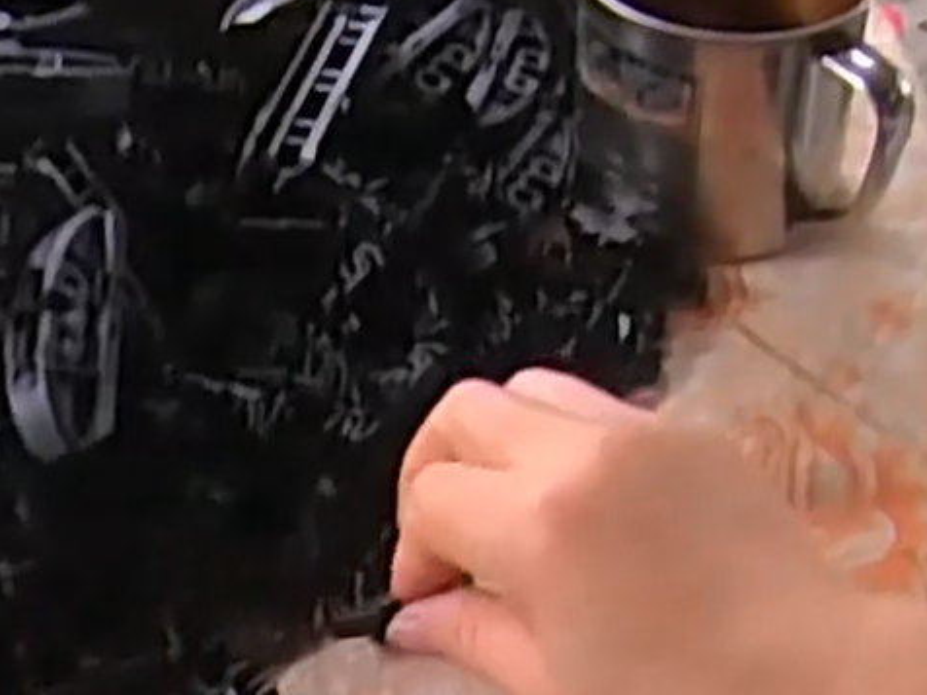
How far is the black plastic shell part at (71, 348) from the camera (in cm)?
37.2
